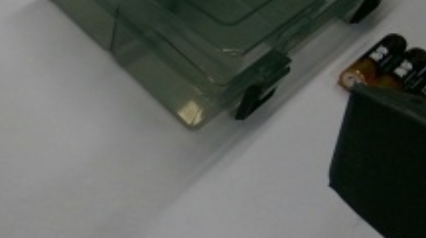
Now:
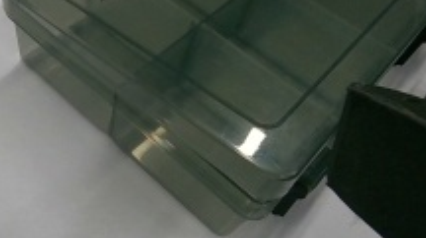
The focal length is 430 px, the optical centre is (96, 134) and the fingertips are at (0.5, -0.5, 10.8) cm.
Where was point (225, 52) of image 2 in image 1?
out of view
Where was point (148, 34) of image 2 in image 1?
out of view
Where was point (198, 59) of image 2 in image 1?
out of view
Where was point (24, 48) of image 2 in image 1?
out of view
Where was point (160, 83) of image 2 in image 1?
out of view
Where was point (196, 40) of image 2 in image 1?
out of view
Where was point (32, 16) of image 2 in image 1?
out of view
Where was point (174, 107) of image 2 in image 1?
[164, 13]
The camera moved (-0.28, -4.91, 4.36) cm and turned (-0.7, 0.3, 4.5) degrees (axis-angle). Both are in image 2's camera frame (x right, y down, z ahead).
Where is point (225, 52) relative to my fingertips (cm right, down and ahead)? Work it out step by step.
Match in image 1: out of view, so can't triangulate
Estimated depth ≈ 17.2 cm
Right of the camera = (x − centre x) × depth ÷ focal length = (225 − 96) × 17.2 ÷ 430 = 5.2 cm
Down from the camera = (y − centre y) × depth ÷ focal length = (52 − 134) × 17.2 ÷ 430 = -3.3 cm
Offset = (right, down, depth) − fingertips = (5.2, -3.3, 17.2) − (0.5, -0.5, 10.8) = (4.7, -2.8, 6.4) cm
Would the fingertips close on that exact spot? no
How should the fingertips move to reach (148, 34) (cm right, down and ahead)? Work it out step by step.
Match in image 1: out of view, so can't triangulate
Estimated depth ≈ 16.9 cm
Right of the camera = (x − centre x) × depth ÷ focal length = (148 − 96) × 16.9 ÷ 430 = 2.0 cm
Down from the camera = (y − centre y) × depth ÷ focal length = (34 − 134) × 16.9 ÷ 430 = -3.9 cm
Offset = (right, down, depth) − fingertips = (2.0, -3.9, 16.9) − (0.5, -0.5, 10.8) = (1.5, -3.4, 6.1) cm
Would the fingertips close on that exact spot? no
